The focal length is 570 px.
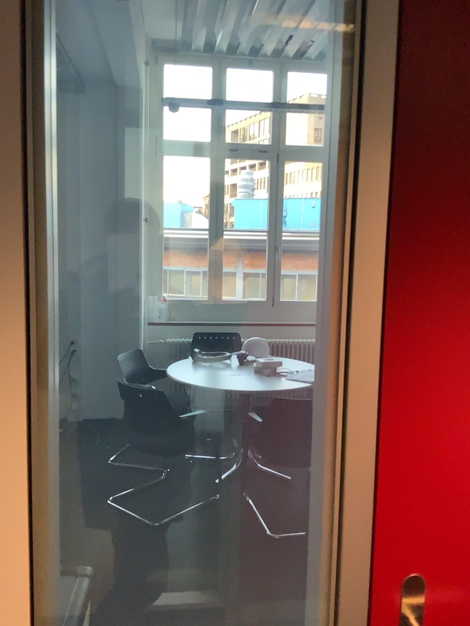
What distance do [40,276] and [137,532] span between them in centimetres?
280

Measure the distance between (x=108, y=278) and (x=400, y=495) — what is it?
46.2 inches

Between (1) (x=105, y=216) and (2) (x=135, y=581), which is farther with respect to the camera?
(2) (x=135, y=581)

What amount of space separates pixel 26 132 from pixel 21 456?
46 centimetres

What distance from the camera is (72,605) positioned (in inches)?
103

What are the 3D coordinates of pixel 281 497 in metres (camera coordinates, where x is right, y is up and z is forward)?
(0.30, -1.19, 3.71)

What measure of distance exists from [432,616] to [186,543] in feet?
7.99

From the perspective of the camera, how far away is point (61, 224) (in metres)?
2.20

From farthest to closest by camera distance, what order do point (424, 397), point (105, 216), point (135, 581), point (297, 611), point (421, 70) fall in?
point (135, 581) → point (297, 611) → point (105, 216) → point (424, 397) → point (421, 70)

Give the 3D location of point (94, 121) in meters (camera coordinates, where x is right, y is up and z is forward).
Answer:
(-0.56, 0.76, 2.26)

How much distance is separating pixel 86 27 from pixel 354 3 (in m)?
3.09

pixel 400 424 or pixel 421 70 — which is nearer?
pixel 421 70

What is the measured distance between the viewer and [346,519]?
92 cm

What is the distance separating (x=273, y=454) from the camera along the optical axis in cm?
355

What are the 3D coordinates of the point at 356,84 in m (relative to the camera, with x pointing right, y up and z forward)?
(0.18, 0.34, 0.84)

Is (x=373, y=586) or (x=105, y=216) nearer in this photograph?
(x=373, y=586)

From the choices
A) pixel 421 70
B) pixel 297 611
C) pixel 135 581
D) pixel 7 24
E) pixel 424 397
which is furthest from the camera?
pixel 135 581

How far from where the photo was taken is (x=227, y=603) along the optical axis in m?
2.69

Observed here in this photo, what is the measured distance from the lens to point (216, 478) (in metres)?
4.03

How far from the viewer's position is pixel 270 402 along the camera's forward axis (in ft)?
10.7

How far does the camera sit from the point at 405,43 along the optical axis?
33.3 inches

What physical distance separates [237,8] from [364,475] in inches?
159

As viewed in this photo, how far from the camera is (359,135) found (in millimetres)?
847
